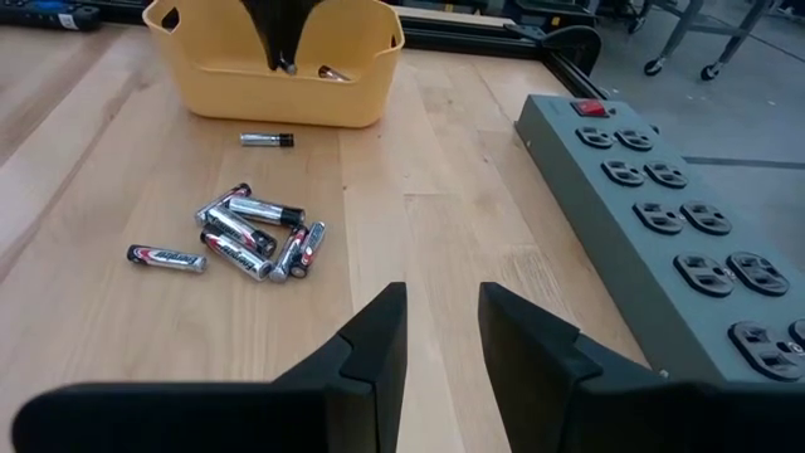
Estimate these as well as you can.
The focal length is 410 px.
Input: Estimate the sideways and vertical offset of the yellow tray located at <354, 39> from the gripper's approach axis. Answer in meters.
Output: 0.066 m to the left / 0.093 m up
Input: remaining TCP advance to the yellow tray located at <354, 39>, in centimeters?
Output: 37.7 cm
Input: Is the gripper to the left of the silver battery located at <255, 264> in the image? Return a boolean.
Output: false
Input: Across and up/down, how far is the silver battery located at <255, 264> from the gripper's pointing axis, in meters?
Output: 0.098 m to the left / 0.047 m down
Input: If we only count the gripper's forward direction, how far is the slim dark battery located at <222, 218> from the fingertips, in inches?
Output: 5.9 in
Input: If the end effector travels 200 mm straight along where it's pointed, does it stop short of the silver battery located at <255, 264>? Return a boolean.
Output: false
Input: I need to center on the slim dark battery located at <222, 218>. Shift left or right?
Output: left
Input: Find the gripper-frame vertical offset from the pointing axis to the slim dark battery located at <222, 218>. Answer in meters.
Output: 0.029 m down
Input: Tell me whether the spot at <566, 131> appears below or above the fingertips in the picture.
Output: above
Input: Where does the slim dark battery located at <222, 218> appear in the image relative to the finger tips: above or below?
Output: above
